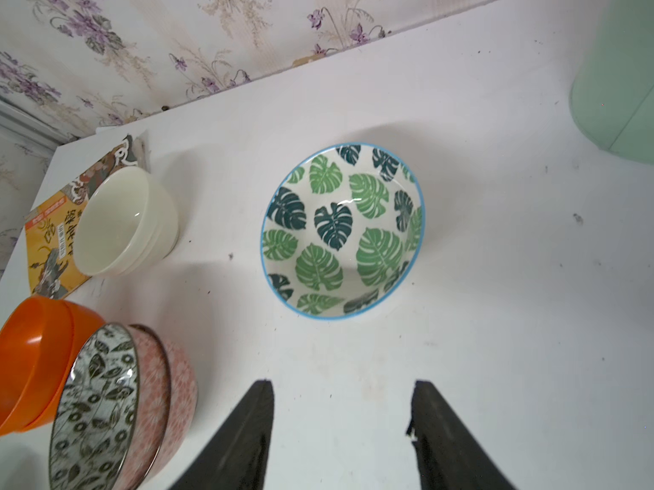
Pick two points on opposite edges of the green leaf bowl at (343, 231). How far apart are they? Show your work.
Actual size ≈ 12.1 cm
Opposite edges: (289, 307), (395, 155)
Apparent size = √((395 - 289)² + (307 - 155)²) = 185 px
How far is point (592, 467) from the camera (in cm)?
15.2
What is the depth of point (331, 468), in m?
0.20
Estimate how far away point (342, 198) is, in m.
0.25
